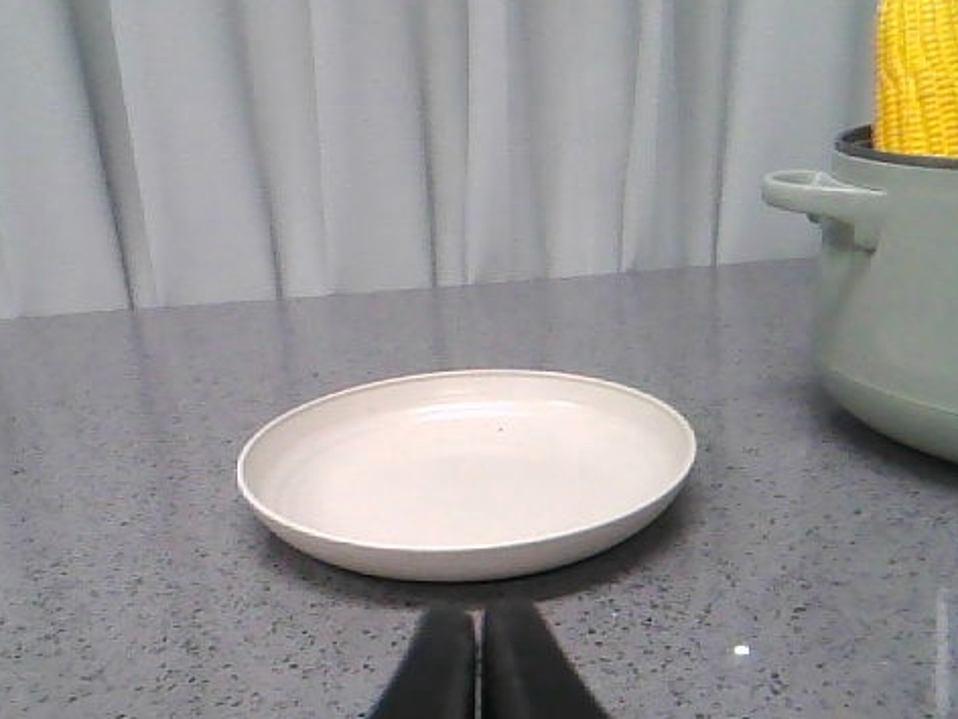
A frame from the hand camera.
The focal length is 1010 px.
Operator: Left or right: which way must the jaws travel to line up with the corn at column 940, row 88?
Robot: right
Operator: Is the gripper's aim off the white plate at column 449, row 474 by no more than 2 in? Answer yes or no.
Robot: no
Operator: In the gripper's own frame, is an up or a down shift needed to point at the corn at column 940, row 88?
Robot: up
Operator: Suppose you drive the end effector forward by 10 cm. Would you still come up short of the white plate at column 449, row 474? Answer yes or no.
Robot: yes
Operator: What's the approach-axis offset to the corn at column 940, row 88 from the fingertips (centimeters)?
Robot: 37.0 cm
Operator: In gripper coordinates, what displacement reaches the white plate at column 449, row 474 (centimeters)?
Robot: left: 0.6 cm, then down: 11.9 cm, then forward: 31.8 cm
